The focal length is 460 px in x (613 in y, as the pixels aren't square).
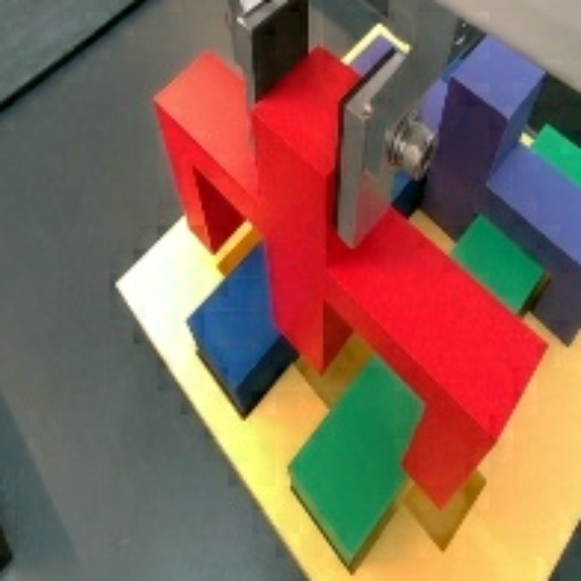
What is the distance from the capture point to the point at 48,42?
1.336 ft

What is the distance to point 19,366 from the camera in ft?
1.018

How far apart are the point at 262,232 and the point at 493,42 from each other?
0.131 m

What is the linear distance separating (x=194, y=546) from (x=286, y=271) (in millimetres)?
151

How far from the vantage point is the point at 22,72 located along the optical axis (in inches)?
15.77

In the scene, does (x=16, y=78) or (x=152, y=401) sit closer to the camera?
(x=152, y=401)

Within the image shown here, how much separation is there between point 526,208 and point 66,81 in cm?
38.4

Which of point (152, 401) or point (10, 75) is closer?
point (152, 401)

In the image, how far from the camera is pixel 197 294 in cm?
25.8

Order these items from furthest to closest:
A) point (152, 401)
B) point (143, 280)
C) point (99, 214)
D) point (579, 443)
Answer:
point (99, 214), point (152, 401), point (143, 280), point (579, 443)

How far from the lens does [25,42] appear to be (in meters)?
0.400

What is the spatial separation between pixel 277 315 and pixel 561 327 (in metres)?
0.143

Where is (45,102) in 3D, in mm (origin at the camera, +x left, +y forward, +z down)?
(216, 402, -125)

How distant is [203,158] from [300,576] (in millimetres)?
175

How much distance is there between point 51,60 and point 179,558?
343mm

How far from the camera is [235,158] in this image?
0.570 feet

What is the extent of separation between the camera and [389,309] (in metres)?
0.146

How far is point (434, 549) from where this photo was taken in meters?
0.203

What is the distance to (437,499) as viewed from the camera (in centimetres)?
18.1

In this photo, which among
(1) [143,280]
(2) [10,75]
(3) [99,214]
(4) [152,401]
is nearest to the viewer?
(1) [143,280]

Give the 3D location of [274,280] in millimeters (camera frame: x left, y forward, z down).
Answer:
(7, 189, -3)

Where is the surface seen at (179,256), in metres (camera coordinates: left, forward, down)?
(0.064, 0.268, -0.015)

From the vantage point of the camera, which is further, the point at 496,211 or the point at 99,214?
the point at 99,214
